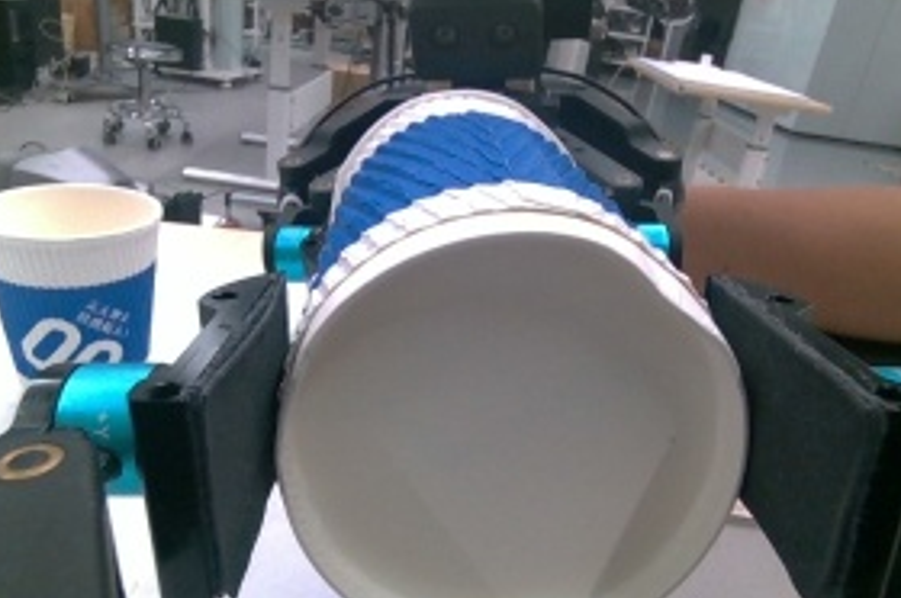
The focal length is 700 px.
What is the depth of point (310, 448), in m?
0.089
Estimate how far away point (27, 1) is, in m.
3.646
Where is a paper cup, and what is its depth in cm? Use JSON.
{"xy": [510, 448], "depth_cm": 8.9}
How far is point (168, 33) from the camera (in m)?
4.371
